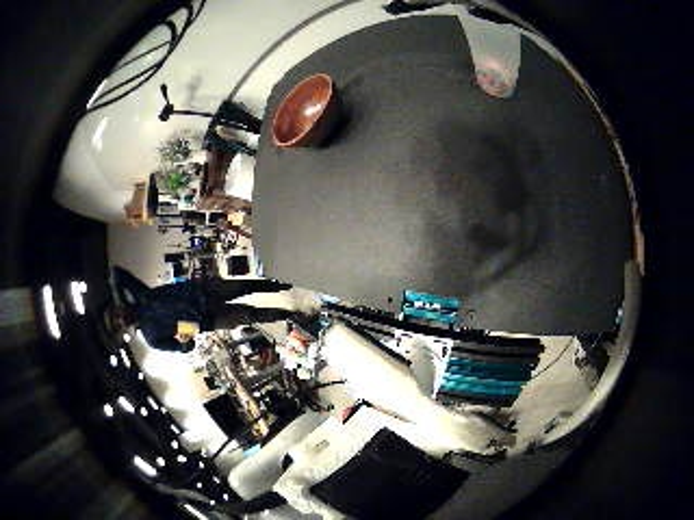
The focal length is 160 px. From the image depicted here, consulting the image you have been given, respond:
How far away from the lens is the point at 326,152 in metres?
0.36

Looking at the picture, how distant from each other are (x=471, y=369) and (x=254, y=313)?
133.0 centimetres

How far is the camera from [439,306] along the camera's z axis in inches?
10.19

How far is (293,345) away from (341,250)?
130.9 centimetres

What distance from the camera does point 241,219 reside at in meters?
1.47

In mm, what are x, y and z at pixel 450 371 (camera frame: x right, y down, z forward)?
(245, 277, 309)

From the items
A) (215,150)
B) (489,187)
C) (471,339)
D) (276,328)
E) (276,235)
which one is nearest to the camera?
(489,187)

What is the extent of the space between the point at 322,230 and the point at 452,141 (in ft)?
1.02

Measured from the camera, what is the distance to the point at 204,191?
3.019ft

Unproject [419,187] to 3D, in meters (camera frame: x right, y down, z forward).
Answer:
(0.119, -0.115, 0.251)

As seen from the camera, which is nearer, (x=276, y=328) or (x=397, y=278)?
(x=397, y=278)

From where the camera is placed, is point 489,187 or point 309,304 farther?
point 309,304

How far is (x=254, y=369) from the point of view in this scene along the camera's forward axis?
2479mm

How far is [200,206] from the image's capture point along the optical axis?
1.09m

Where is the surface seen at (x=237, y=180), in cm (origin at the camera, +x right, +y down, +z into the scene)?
(-63.6, -43.8, 79.8)

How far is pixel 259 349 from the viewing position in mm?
2307

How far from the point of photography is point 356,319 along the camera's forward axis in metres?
0.44

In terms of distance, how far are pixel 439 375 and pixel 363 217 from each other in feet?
1.35

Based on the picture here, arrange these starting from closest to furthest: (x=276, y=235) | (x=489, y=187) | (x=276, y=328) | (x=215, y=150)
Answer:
(x=489, y=187), (x=276, y=235), (x=215, y=150), (x=276, y=328)

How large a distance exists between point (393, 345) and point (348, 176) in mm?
409

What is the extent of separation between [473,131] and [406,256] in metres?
0.24

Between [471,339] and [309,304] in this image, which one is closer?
[471,339]

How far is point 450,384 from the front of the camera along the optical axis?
307 millimetres
